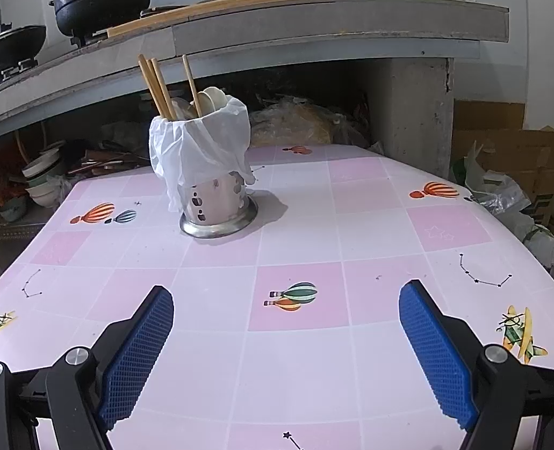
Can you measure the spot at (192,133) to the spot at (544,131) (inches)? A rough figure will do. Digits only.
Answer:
39
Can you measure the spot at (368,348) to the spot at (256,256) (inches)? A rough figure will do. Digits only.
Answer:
7
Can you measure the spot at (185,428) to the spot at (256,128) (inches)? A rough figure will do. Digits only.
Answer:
25
